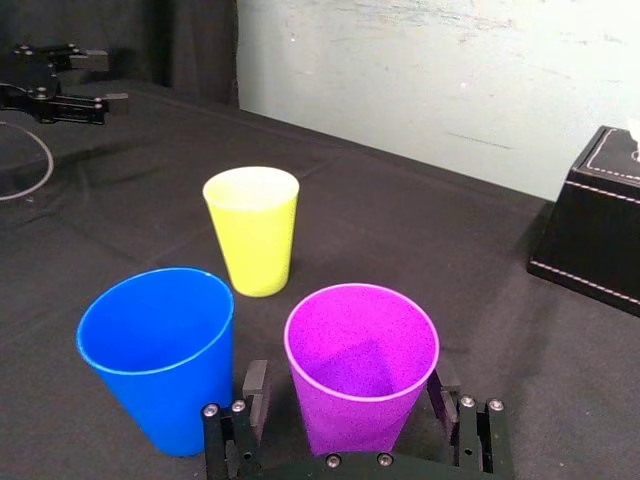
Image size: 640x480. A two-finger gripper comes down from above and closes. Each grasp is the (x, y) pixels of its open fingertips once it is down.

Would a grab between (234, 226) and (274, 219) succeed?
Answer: No

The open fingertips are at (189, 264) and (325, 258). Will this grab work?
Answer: No

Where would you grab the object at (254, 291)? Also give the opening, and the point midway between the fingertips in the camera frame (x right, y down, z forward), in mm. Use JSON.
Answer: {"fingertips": [[194, 228], [313, 219]], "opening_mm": 85, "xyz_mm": [-50, -16, 285]}

